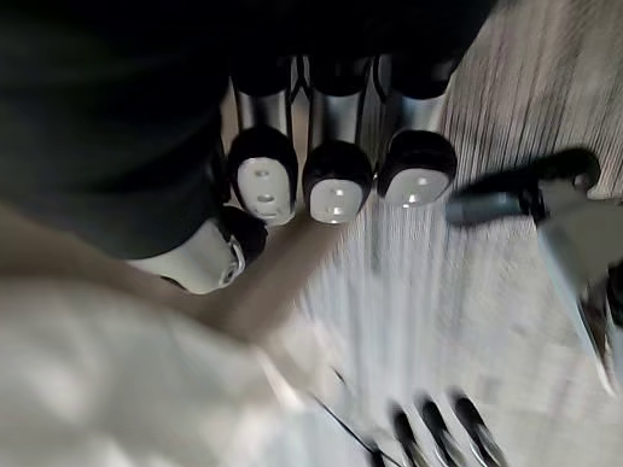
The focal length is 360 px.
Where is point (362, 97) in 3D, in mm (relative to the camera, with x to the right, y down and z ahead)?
(13, -34, 95)

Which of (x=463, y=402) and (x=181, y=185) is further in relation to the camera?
(x=463, y=402)

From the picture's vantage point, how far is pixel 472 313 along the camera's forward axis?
2.202 ft

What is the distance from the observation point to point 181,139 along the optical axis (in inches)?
2.74

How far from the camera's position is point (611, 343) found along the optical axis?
8.97 inches

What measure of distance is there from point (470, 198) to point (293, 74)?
0.514m

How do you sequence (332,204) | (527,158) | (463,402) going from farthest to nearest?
(527,158)
(463,402)
(332,204)

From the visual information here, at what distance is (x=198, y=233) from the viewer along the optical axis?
0.303 ft

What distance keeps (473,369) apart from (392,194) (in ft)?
2.457

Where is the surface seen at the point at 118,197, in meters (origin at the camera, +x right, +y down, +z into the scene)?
(-0.037, -0.007, 0.071)

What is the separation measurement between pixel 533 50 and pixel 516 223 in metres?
0.239

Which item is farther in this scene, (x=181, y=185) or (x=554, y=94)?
(x=554, y=94)

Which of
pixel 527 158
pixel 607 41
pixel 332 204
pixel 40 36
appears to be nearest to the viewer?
pixel 40 36

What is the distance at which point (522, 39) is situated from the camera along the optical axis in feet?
1.546

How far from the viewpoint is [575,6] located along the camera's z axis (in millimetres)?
443

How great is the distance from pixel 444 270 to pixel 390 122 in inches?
23.80

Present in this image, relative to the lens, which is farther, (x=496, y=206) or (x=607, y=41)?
(x=496, y=206)

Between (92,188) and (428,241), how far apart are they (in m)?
0.622

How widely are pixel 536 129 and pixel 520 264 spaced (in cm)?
21.6

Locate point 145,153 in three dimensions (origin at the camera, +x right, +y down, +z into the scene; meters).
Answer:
(-0.030, -0.014, 0.067)

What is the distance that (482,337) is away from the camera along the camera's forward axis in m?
0.686

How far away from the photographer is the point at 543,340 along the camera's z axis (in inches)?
25.57

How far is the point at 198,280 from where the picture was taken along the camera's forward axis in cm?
10.6
